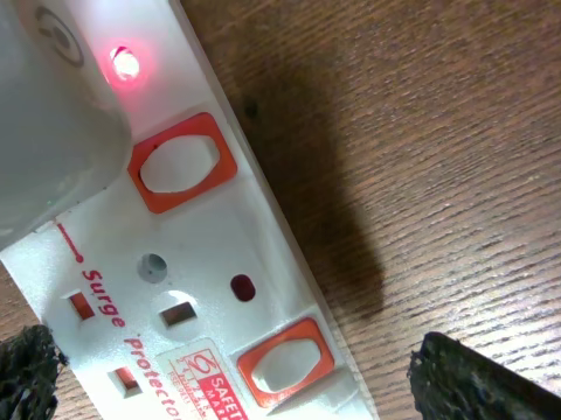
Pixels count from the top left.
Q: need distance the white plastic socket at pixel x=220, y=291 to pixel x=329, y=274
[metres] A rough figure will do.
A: around 0.04 metres
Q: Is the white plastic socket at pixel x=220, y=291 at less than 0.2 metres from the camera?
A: yes
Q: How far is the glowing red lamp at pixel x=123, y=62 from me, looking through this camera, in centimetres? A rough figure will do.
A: around 7 centimetres
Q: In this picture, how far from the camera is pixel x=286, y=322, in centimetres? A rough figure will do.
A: around 9 centimetres
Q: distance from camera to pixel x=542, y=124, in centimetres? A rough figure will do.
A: around 10 centimetres
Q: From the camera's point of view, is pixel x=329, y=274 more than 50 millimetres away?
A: yes
